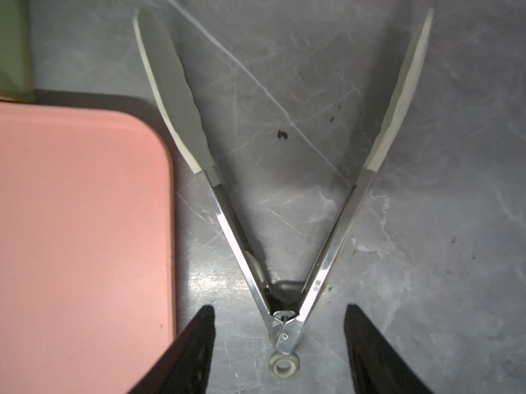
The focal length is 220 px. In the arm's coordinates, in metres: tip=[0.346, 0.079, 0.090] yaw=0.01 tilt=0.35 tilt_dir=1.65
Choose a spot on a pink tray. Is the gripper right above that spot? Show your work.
Pink tray: pixel (61, 275)
Going straight down, the gripper lands at: (279, 247)
Gap right in the image ≈ -0.167 m
Gap up in the image ≈ -0.018 m
Image right, in the arm's axes = (cos(yaw), sin(yaw)) = (cos(0.01), sin(0.01)) = (1.000, 0.010)
Image up, in the arm's axes = (-sin(yaw), cos(yaw)) = (-0.010, 1.000)
Move = gap right × image right + gap up × image up = -0.167 × (1.000, 0.010) + (-0.018) × (-0.010, 1.000) = (-0.167, -0.020) m
Target = tip + move = (0.346, 0.079) + (-0.167, -0.020) = (0.179, 0.059) m
Distance to move = √((-0.167)² + (-0.020)²) = 0.168 m
Lined up (within 0.02 m)? 0.168 ≥ 0.02, so no
